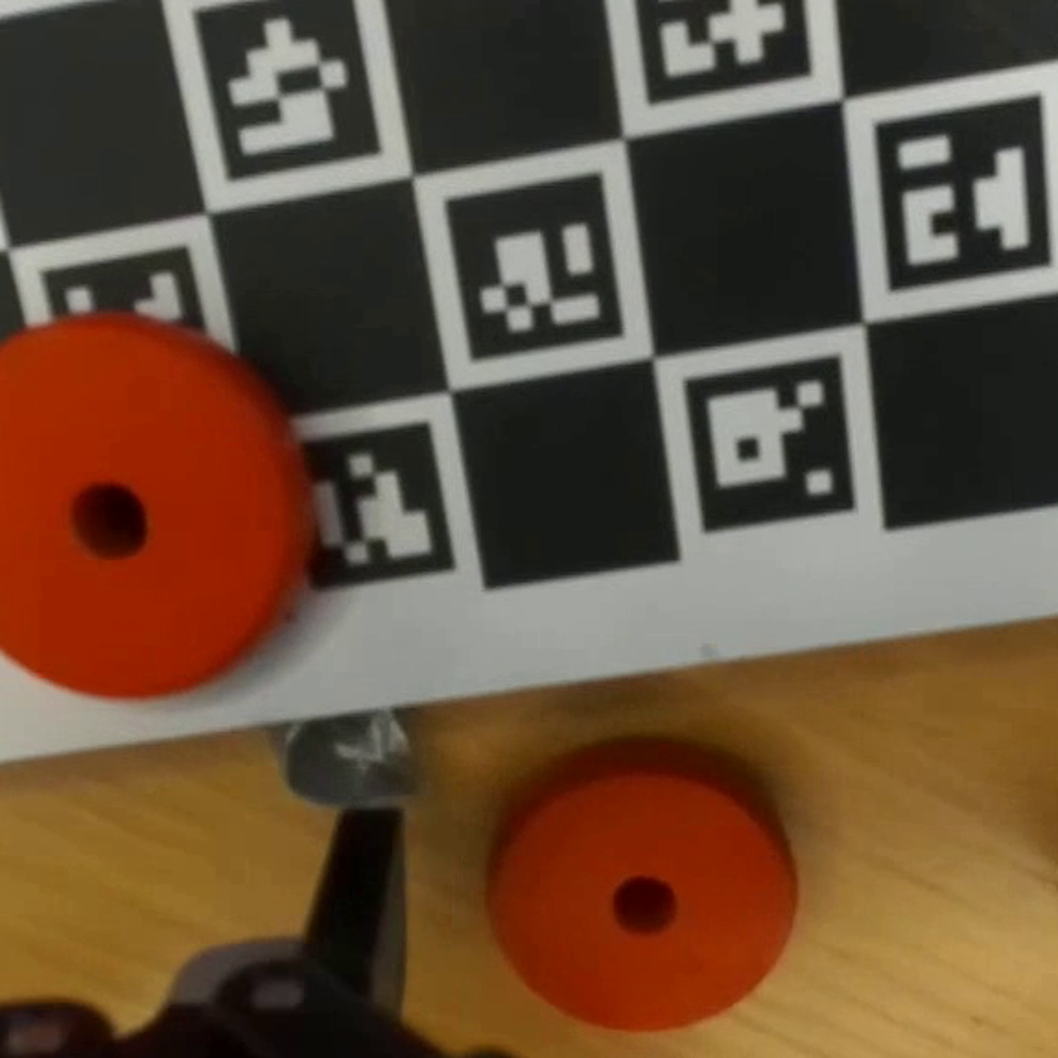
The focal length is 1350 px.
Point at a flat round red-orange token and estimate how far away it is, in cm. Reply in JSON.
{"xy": [603, 902], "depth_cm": 16.0}
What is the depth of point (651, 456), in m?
0.132
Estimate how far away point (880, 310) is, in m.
0.127
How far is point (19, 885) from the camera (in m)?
0.174
